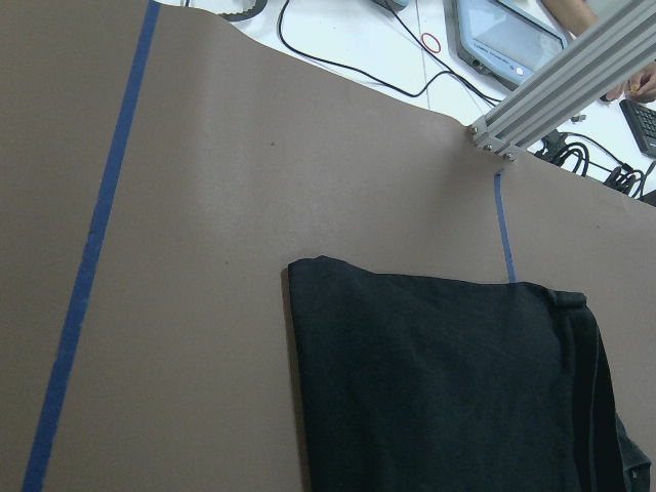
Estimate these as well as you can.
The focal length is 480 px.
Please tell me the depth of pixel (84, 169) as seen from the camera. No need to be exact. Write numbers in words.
Thirteen inches.
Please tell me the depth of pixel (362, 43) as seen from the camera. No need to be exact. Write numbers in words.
Twenty-nine inches.
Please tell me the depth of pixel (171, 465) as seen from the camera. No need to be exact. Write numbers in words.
Eleven inches.
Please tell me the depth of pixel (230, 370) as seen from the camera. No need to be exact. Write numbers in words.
Thirteen inches.
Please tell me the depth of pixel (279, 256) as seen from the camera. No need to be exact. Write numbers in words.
Fifteen inches.
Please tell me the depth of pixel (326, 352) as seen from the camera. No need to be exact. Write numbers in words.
Fourteen inches.
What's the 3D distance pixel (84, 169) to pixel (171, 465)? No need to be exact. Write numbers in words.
Eight inches.
